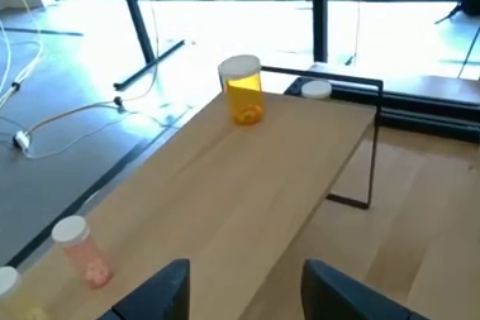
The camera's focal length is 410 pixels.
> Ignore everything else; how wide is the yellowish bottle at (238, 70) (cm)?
3.9 centimetres
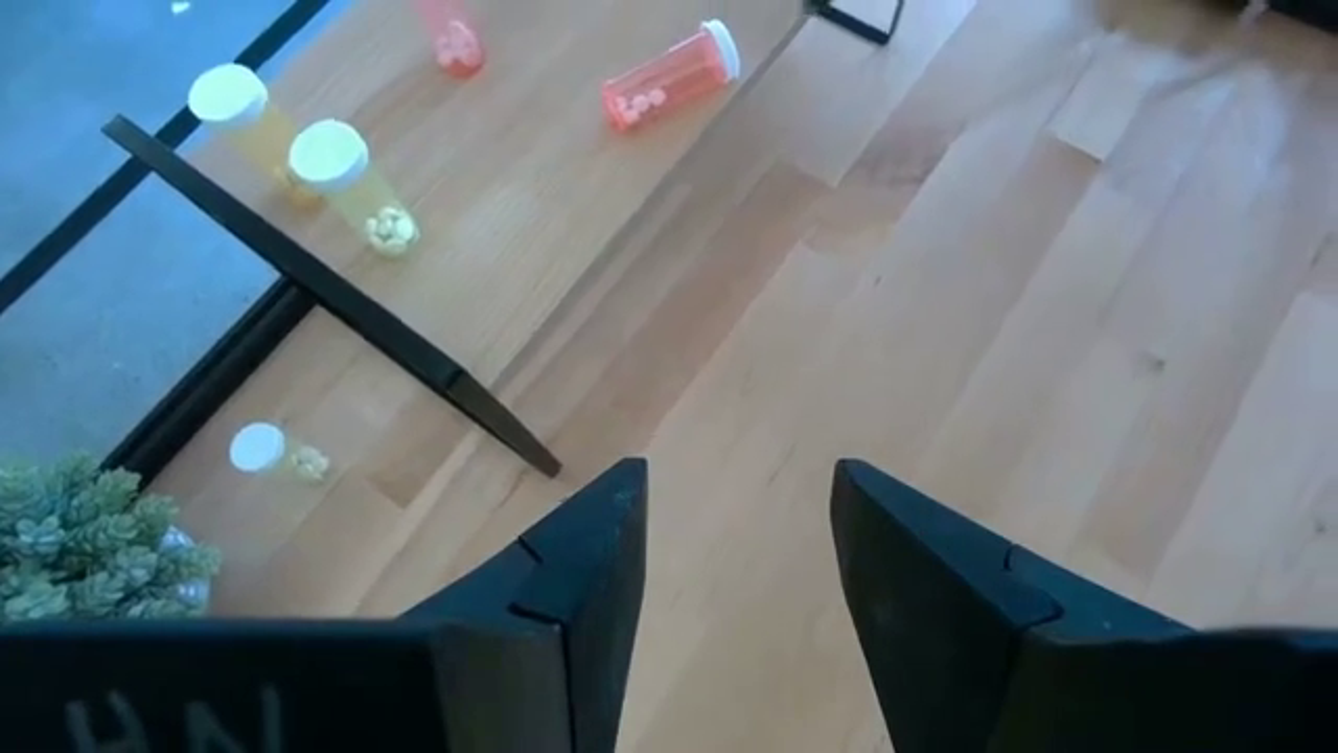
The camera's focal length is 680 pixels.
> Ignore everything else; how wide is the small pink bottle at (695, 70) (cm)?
2.4 centimetres
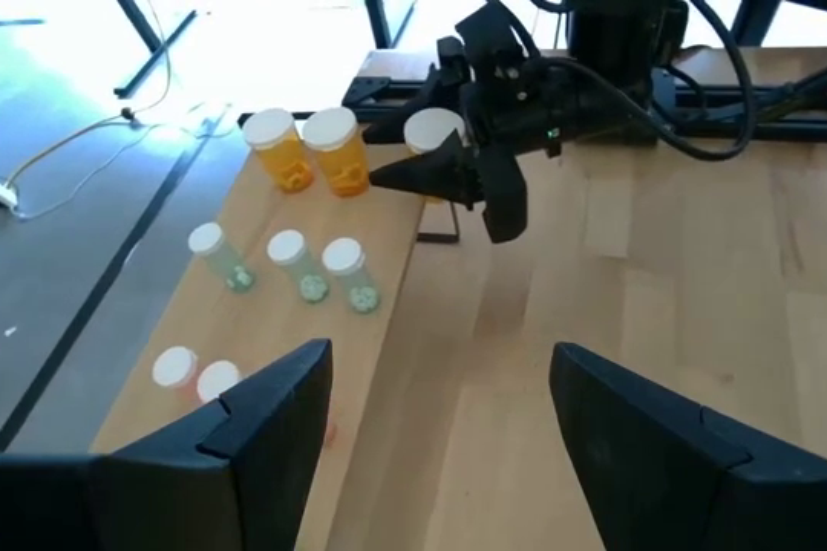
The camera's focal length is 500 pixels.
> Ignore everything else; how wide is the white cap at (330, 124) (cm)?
4.7 centimetres
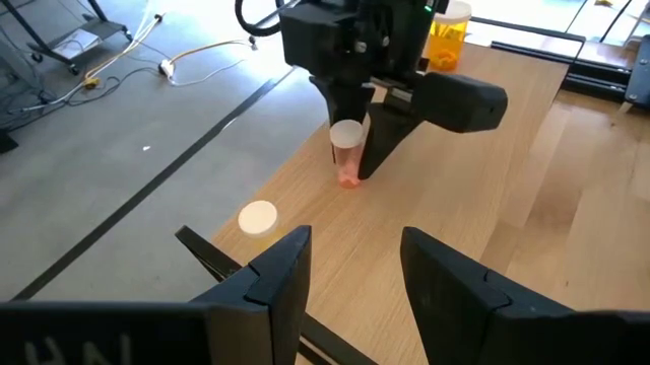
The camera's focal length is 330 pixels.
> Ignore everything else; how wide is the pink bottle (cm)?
2.3 centimetres
